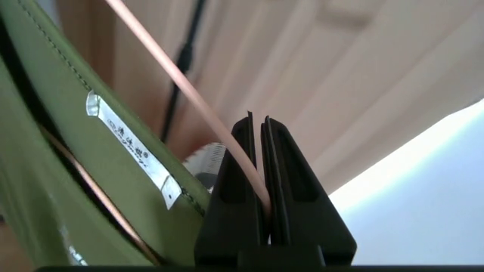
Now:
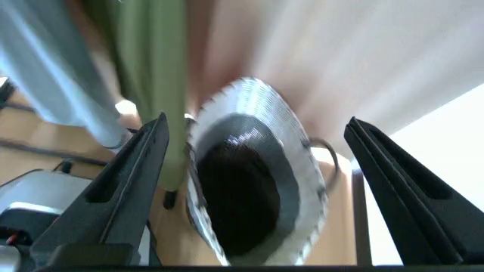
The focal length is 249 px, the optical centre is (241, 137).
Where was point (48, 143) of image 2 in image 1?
out of view
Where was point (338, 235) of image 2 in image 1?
out of view
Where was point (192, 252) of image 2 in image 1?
out of view
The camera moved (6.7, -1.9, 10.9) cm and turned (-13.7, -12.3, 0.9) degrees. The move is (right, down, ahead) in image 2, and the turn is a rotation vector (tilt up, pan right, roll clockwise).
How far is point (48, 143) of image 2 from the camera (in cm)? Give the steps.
In image 1: out of view, so can't triangulate
Depth by eye ≈ 98.5 cm
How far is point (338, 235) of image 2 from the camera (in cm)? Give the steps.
In image 1: out of view, so can't triangulate
Depth by eye ≈ 108.3 cm
